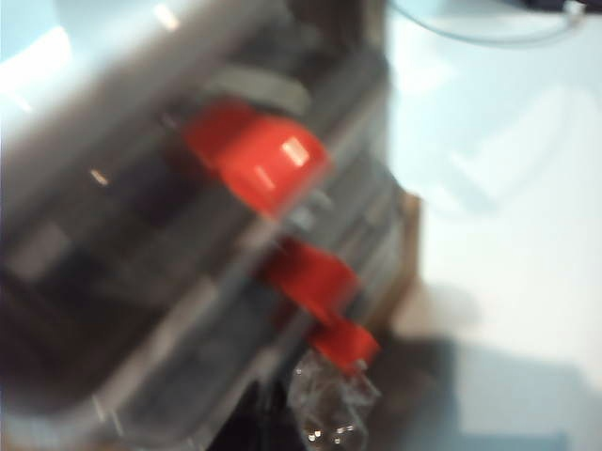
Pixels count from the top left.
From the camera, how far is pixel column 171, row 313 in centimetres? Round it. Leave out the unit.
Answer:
9
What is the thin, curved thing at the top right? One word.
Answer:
Cable
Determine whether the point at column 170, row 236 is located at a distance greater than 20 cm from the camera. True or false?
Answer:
False
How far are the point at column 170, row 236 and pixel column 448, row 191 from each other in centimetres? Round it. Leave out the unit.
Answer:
28
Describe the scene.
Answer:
The image is blurry and tilted, with a large grey and dark structure filling the left side and bright red parts across its middle. Something clear and shiny, like crinkled plastic, is at the bottom centre. On the right is a pale, bright surface with soft shadows and a thin cable near the top.
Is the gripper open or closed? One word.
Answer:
Unclear
